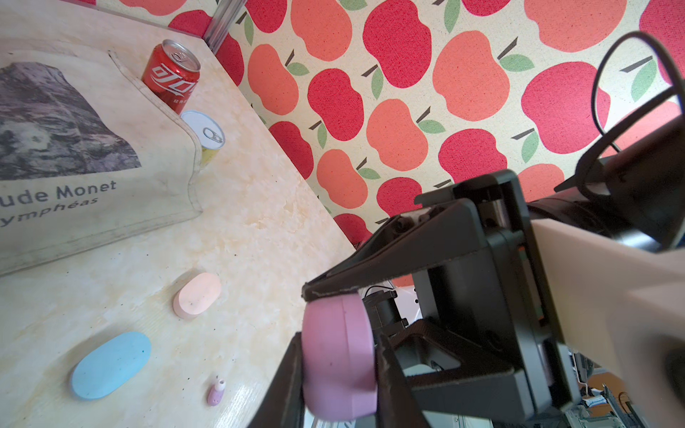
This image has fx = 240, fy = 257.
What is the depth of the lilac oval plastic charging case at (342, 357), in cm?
8.5
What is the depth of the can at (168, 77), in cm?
36.9
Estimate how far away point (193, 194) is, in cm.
39.5
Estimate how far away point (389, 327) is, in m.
0.405
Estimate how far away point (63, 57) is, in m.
0.312
